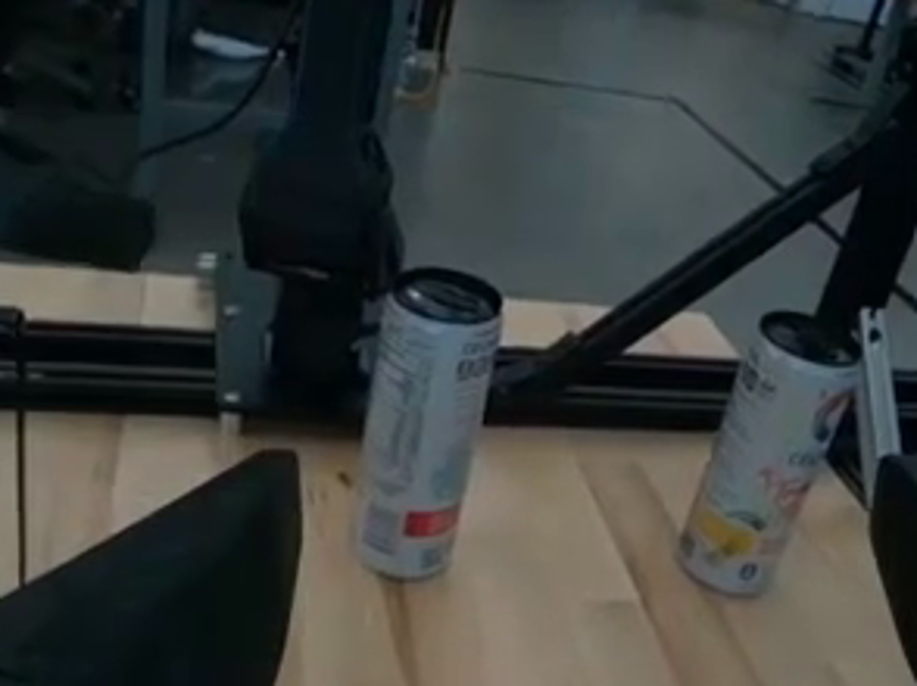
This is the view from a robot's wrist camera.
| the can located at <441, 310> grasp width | 5.2 centimetres |
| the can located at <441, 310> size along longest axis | 16.1 centimetres |
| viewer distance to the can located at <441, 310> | 46.6 centimetres |
